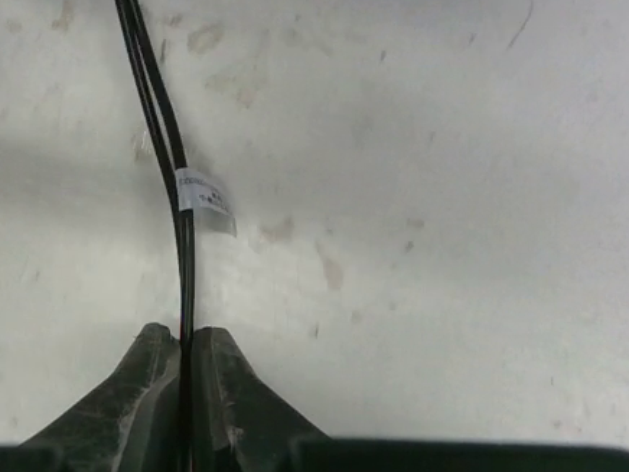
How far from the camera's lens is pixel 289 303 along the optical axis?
0.155 m

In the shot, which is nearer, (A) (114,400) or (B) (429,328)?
(A) (114,400)

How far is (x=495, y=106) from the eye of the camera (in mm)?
173

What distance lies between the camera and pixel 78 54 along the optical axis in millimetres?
161

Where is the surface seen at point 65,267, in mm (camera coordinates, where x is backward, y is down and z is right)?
(-148, 8, -62)

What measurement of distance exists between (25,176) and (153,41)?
5.0cm

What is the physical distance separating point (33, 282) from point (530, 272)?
0.403ft

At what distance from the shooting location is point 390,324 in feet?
0.517

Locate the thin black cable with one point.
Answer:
(157, 81)

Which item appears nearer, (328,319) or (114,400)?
(114,400)

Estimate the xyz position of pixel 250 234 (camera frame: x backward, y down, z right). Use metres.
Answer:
(-0.157, 0.000, -0.016)

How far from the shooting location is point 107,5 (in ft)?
0.540

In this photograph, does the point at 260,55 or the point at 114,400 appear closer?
the point at 114,400

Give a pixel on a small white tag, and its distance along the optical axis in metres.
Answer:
(207, 197), 0.156 metres

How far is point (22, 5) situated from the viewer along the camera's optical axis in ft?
0.529

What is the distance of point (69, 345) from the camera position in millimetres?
145

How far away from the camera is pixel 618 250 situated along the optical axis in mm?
170

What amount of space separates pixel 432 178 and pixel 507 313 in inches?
1.49
